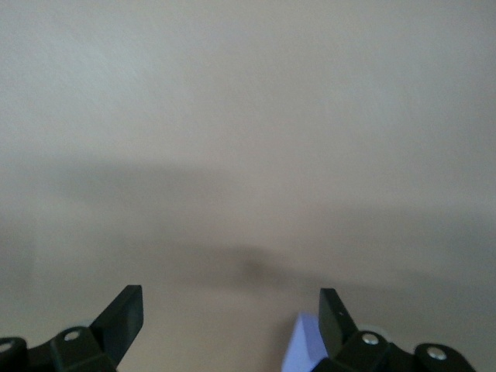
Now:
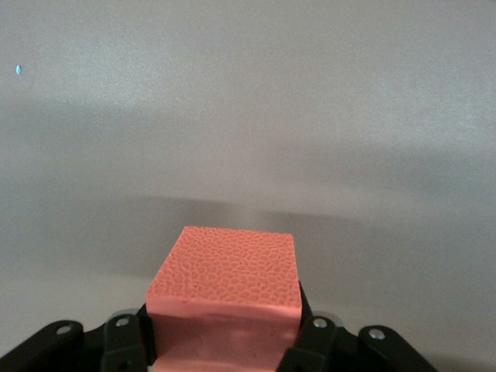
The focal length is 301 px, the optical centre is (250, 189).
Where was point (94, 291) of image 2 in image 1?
out of view
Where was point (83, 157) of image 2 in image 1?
out of view
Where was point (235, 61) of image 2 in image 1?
out of view
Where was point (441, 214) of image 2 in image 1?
out of view
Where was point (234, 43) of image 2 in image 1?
out of view
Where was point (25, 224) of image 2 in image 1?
out of view
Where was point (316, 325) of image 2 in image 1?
on the gripper
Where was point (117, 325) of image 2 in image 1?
on the gripper
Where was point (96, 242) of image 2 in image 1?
out of view
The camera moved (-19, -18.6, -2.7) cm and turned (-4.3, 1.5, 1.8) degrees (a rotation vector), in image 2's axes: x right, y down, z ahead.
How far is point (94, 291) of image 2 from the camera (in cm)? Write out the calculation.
Match in image 1: out of view, so can't triangulate
Estimated depth ≈ 27.4 cm
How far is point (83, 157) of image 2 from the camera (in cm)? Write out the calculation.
Match in image 1: out of view, so can't triangulate
Estimated depth ≈ 24.5 cm
